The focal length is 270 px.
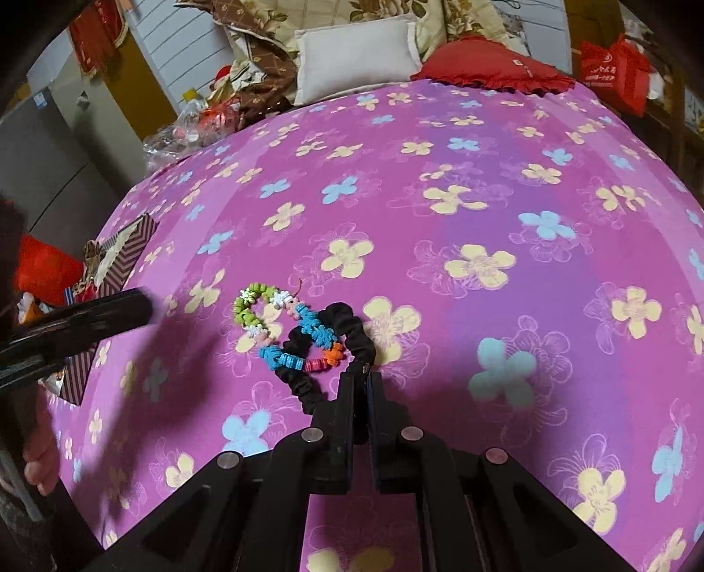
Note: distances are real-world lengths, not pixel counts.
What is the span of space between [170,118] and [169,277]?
1.32 meters

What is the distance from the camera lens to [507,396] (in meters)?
0.11

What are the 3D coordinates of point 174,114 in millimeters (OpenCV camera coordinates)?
(-894, -976, 842)

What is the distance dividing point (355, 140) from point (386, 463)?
35.5 cm

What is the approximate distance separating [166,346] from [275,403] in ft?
0.44

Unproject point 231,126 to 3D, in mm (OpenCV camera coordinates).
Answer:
(-421, -634, 693)

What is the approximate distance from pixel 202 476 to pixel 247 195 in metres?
0.32

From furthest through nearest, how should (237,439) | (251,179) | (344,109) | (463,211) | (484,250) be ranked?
(344,109)
(251,179)
(463,211)
(484,250)
(237,439)

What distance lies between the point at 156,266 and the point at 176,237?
0.170 ft

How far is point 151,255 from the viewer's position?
311 mm

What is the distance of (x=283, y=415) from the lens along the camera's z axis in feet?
0.45

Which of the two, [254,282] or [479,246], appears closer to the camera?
[479,246]

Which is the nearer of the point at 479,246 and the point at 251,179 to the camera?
the point at 479,246

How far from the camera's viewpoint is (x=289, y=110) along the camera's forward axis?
2.310 ft

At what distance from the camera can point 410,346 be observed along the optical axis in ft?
0.46

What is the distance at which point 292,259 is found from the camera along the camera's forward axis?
0.20m

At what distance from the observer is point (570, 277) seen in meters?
0.13

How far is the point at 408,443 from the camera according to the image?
0.07m

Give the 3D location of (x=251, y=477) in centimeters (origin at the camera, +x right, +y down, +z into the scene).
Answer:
(-2.9, 4.7, 6.3)

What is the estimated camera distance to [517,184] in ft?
0.61

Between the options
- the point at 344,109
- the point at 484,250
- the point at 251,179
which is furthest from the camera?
the point at 344,109

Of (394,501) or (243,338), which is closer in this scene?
(394,501)

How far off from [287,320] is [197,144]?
0.96 m
